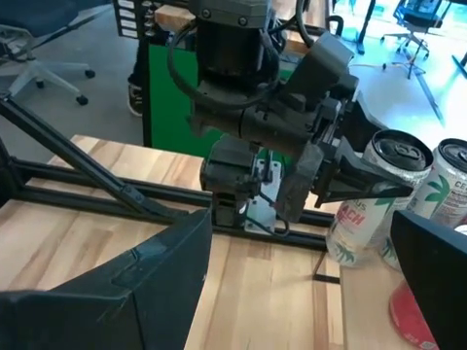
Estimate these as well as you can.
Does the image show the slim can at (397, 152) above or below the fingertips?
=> above
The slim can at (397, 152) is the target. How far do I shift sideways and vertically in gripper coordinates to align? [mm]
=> right: 90 mm, down: 24 mm
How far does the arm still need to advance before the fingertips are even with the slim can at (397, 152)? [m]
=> 0.164 m
